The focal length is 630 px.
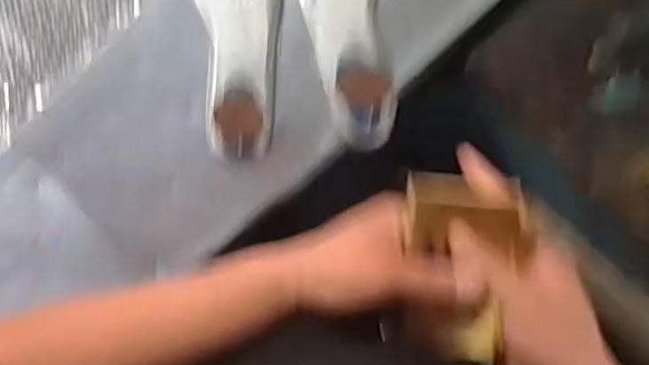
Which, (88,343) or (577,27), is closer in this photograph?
(88,343)

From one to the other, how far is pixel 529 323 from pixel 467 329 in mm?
38

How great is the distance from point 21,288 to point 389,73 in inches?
17.28

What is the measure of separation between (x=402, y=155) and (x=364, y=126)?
0.237ft

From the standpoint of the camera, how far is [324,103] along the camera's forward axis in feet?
2.13

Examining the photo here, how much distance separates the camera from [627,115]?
2.289 feet

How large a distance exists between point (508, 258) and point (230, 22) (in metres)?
0.35

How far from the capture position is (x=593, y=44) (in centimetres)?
69.1

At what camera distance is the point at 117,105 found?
636 millimetres

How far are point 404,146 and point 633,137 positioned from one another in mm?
218

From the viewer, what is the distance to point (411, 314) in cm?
45.3

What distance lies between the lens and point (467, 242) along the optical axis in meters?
0.44

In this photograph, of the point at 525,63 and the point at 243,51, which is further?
the point at 525,63

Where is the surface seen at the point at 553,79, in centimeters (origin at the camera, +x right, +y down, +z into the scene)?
(22.2, -10.3, 69.8)

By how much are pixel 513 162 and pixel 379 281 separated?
0.34 m

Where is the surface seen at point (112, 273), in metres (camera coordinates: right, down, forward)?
(-0.219, 0.094, 0.624)

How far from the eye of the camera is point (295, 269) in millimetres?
431

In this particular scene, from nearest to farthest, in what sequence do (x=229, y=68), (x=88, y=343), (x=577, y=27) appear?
(x=88, y=343) < (x=229, y=68) < (x=577, y=27)

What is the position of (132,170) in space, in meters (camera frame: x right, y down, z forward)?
(-0.199, -0.012, 0.630)

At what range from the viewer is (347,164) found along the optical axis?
662 mm

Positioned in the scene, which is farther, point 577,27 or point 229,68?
point 577,27

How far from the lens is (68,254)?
24.78 inches

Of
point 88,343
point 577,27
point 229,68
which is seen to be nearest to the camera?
point 88,343
